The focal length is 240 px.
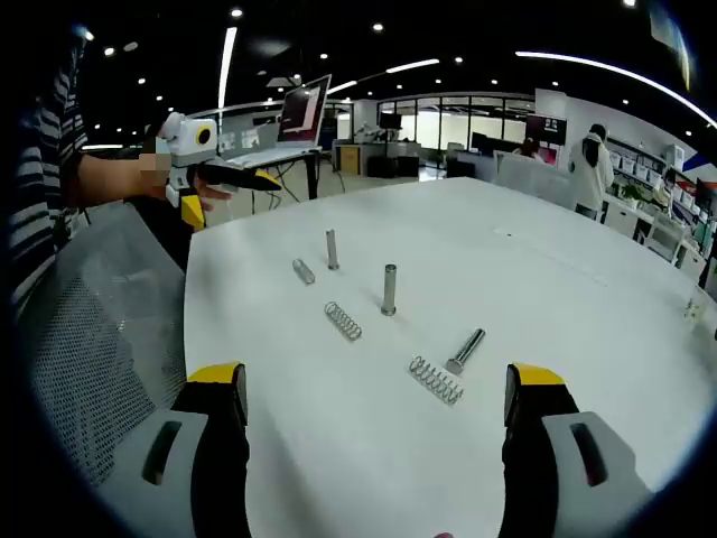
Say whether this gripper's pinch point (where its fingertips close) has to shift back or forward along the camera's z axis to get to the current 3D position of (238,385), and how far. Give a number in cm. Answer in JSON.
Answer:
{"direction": "back", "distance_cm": 4.7}

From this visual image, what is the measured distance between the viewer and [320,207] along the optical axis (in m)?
0.702

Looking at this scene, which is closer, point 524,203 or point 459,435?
point 459,435

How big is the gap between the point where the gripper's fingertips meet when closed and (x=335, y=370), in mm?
96

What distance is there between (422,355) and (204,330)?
0.889 ft

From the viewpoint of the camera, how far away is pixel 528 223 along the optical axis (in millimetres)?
544

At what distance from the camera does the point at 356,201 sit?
0.744 meters

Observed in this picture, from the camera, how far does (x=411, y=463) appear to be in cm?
12.5

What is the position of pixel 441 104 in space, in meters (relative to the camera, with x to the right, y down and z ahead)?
(1.818, -3.971, 4.666)

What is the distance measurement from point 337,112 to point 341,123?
350 millimetres

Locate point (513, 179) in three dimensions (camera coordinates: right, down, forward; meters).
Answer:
(0.737, -0.437, 0.984)

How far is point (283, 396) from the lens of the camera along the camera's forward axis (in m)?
0.180

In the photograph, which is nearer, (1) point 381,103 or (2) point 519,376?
(2) point 519,376

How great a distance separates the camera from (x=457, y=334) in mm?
238

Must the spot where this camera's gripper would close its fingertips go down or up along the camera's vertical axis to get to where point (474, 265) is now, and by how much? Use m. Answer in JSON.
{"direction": "up", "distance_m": 0.064}

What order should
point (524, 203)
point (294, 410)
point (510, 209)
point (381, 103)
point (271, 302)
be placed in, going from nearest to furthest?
point (294, 410) → point (271, 302) → point (510, 209) → point (524, 203) → point (381, 103)

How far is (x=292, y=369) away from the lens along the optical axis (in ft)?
0.682

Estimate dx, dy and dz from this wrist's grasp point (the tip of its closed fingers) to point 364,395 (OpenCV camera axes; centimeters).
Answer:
(-0.7, 4.9, 5.7)

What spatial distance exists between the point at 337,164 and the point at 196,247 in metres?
5.205

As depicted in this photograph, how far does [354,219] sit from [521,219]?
480 millimetres

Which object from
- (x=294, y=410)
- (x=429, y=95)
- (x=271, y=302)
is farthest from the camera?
(x=429, y=95)

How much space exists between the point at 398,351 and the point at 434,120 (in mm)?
6330

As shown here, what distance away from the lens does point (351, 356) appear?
222 mm

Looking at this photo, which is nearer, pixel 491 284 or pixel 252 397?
pixel 252 397

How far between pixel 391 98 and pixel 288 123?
621.6cm

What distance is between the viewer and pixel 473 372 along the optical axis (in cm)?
19.2

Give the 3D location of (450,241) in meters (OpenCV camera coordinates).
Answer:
(0.163, -0.049, 0.448)
